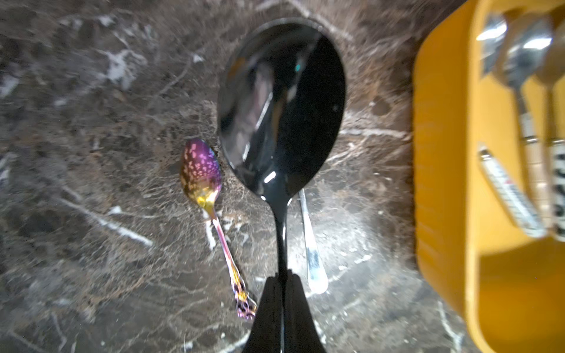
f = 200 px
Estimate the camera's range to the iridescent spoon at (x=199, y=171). about 16.1 centimetres
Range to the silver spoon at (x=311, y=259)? about 18.7 centimetres
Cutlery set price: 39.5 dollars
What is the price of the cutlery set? The cutlery set costs 39.5 dollars.
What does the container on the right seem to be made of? It seems to be made of plastic.
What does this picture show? A gripper holds a dark, shiny spoon above a marbled surface with a colourful spoon and another slim utensil on it, beside a yellow container holding more utensils.
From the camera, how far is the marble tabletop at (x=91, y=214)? about 17.6 centimetres
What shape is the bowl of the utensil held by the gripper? Oval
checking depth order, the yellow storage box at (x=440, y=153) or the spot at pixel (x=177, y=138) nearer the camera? the yellow storage box at (x=440, y=153)
